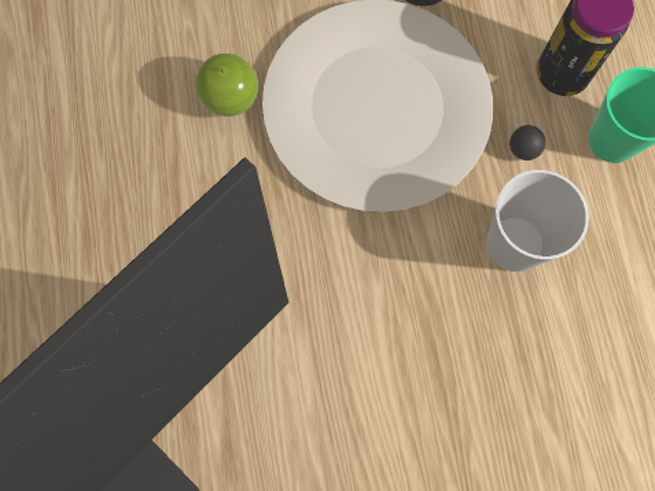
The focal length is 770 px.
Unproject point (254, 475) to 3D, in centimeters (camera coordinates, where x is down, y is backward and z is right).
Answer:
(23.3, -78.5, -7.3)

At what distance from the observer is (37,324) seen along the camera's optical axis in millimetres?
825

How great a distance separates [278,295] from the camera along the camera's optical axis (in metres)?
0.685

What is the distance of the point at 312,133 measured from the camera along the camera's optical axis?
87.5cm

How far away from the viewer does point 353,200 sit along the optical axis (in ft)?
2.776

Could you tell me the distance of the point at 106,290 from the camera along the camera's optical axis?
0.379 m

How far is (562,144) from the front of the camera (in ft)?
2.887

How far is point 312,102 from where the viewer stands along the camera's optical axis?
2.914 ft

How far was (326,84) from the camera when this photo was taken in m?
0.894

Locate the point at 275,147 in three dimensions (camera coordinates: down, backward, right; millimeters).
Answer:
(-109, -861, -58)

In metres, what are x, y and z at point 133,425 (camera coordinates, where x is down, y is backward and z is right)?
(0.143, -0.618, -0.153)

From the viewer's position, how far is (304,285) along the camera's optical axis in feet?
2.743
